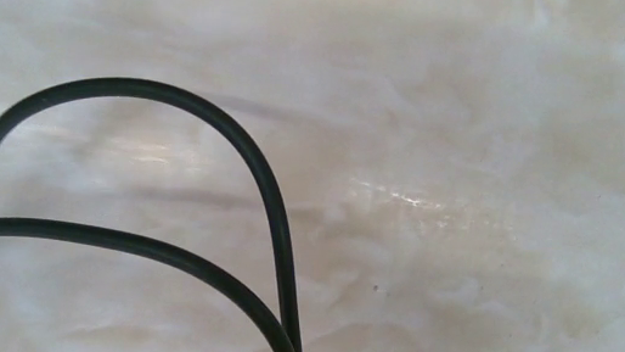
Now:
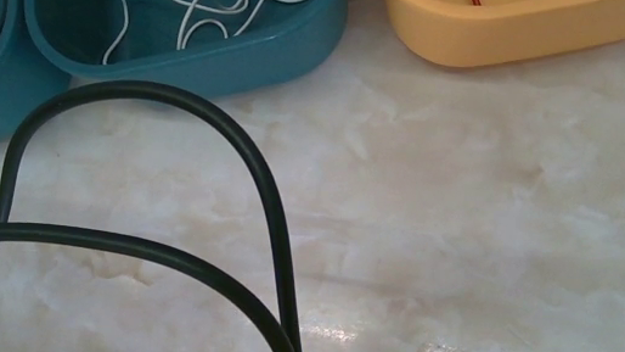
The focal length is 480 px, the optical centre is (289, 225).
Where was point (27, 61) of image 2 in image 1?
out of view
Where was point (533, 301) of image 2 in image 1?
[541, 206]
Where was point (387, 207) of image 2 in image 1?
[288, 21]
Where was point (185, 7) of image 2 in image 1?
out of view
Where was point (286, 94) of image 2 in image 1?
out of view
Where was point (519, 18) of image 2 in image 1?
out of view
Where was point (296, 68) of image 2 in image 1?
out of view
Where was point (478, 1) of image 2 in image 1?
out of view
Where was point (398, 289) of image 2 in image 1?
[307, 188]
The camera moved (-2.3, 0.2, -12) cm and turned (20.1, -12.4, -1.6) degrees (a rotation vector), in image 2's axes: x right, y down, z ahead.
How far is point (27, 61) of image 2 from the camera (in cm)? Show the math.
Match in image 1: out of view, so can't triangulate
Depth by eye ≈ 24.6 cm
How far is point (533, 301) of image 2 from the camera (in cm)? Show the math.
Match in image 1: (541, 206)
Lens distortion: small
Corrected for the turn = (541, 206) rotated by (-20.1, 12.4, 1.6) degrees = (713, 402)
Parallax in x = 713 − 533 = 180 px
Pixels from centre = 713 − 289 = 424 px
Depth = (focal length × move right − pixels from centre × move ahead) / parallax = (480 × (-2.3) − 424 × (-12)) / 180 = (-1104 − (-5088)) / 180 = 3984 / 180 = 22.1 cm
